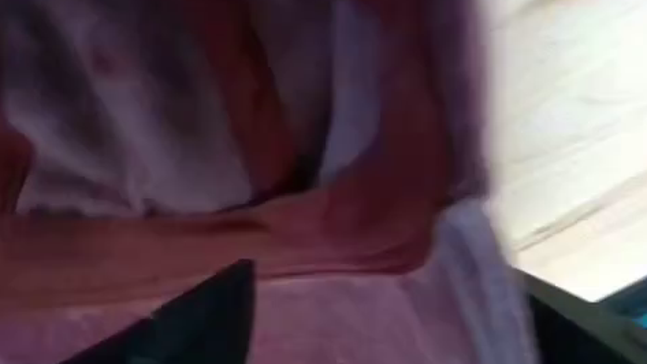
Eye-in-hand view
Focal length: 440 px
Tell me the distance from the viewpoint to the surface at x=586, y=203. I need it in cm.
Answer: 15.2
Checking: how far is the surface at x=402, y=318 from my camera right now in cm?
Answer: 14.3
i need the depth for the surface at x=237, y=203
I need it in cm.
Answer: 14.0
Is the surface at x=623, y=292 more in the foreground than the surface at x=624, y=66?
Answer: no
distance from camera to the surface at x=101, y=253 in cm?
Answer: 14.0
Guess how far the surface at x=38, y=123 is from the lens. I need it in cm.
Answer: 12.6
